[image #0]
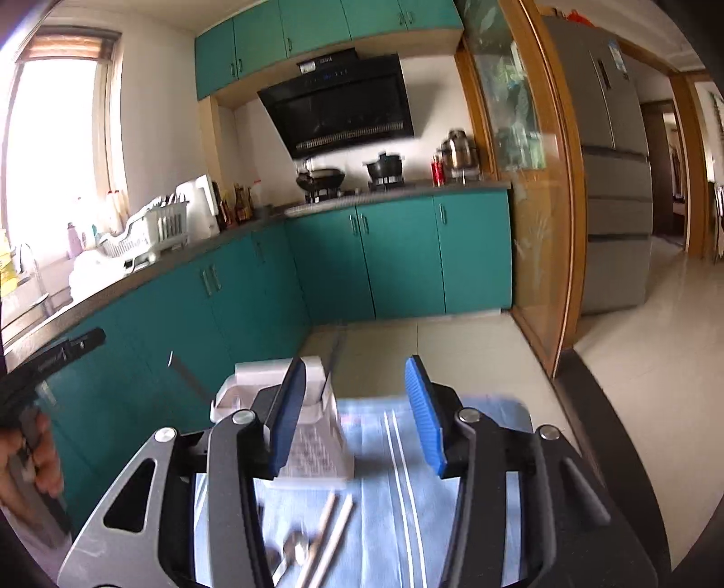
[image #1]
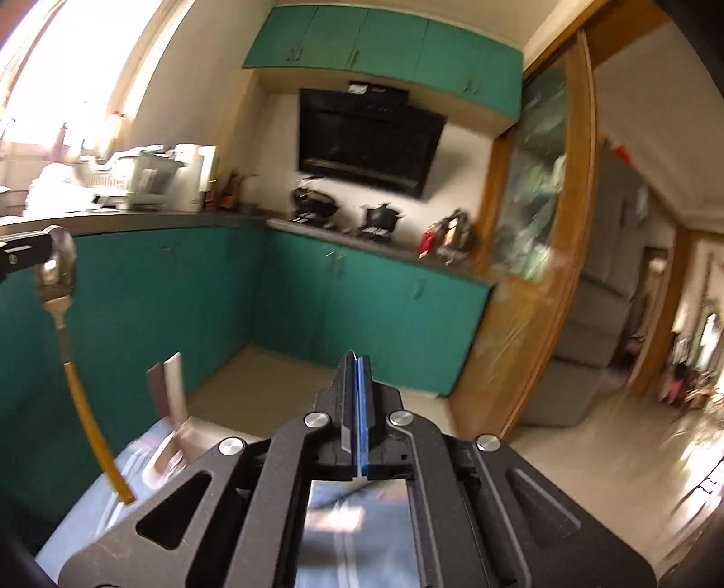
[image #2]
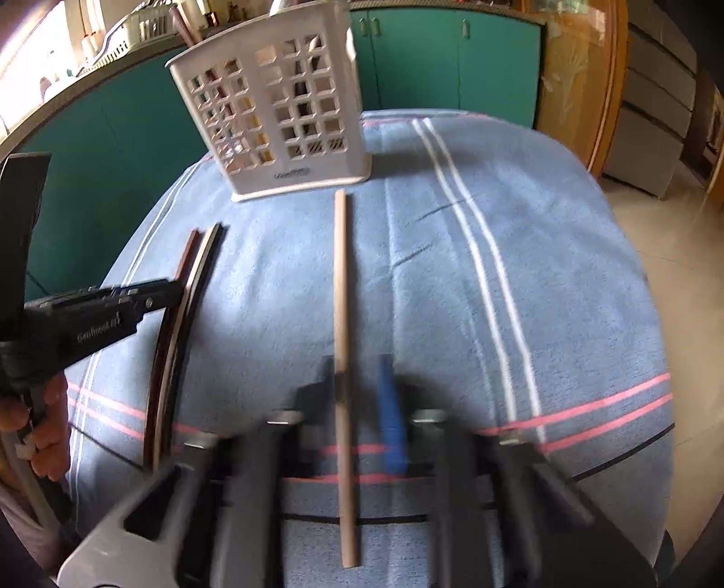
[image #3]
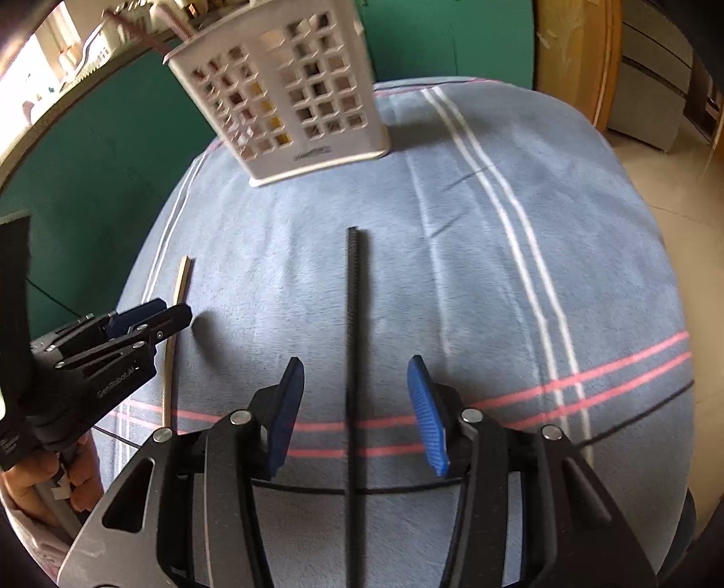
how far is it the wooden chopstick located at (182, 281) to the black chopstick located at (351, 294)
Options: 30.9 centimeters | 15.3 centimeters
15.3 centimeters
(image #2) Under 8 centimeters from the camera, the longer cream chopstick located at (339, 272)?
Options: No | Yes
No
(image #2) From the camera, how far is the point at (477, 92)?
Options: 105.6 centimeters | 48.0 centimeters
105.6 centimeters
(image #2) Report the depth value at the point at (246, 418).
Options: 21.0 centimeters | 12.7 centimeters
12.7 centimeters
